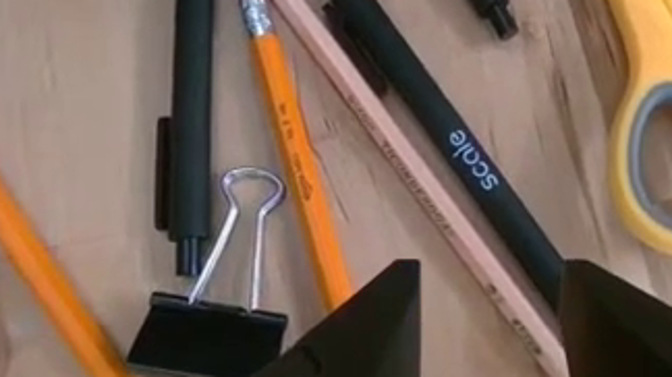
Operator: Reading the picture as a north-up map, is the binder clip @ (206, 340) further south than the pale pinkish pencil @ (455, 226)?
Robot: yes
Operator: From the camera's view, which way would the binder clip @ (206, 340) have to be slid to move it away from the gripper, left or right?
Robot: left
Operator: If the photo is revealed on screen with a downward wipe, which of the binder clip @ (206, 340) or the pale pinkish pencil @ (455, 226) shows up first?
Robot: the pale pinkish pencil
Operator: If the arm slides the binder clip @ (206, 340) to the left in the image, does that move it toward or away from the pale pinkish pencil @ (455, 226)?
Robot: away from
